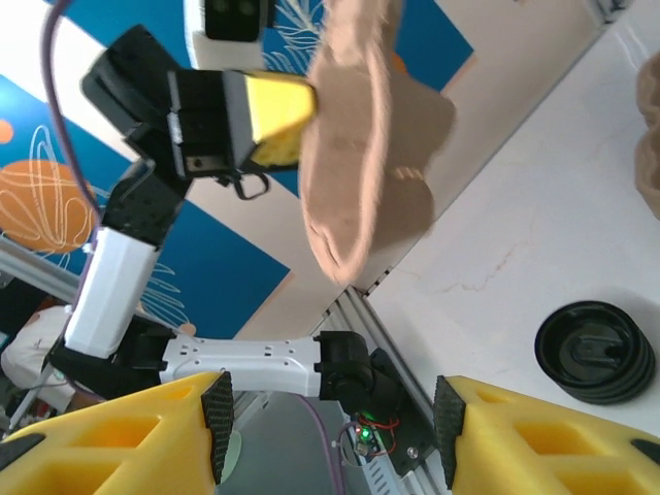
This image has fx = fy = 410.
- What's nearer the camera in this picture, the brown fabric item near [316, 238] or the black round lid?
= brown fabric item
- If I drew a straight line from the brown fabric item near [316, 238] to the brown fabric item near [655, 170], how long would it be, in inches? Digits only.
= 14.7
